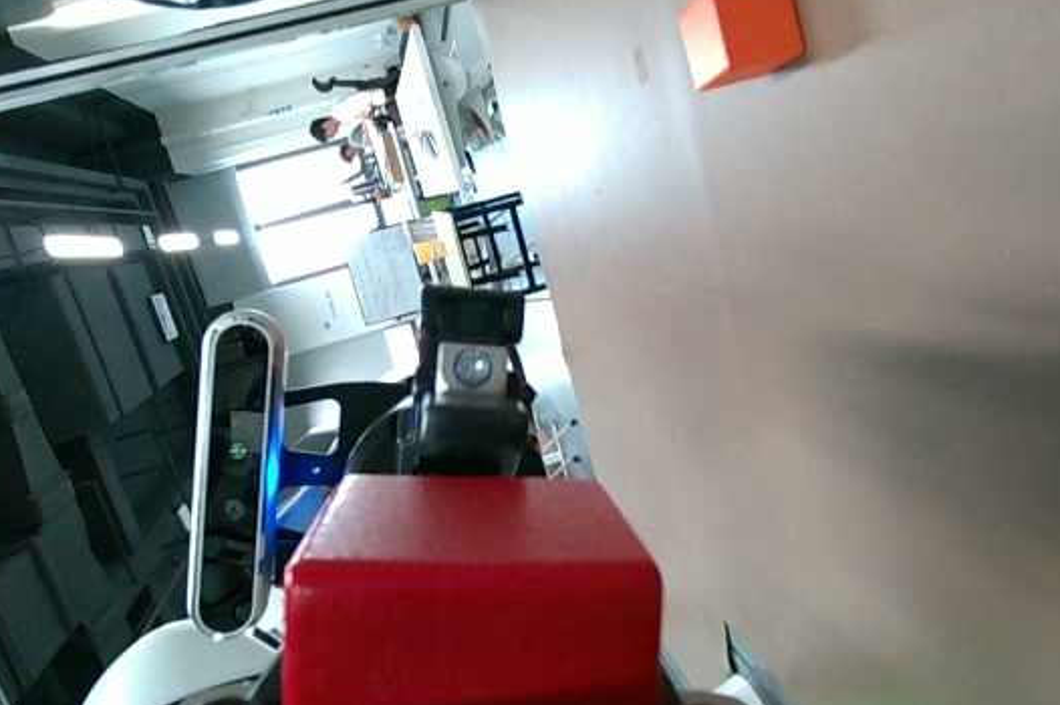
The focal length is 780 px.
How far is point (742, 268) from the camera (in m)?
0.605
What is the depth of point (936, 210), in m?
0.377
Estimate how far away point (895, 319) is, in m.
0.433
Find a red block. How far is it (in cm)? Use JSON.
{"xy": [474, 643], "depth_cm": 10.1}
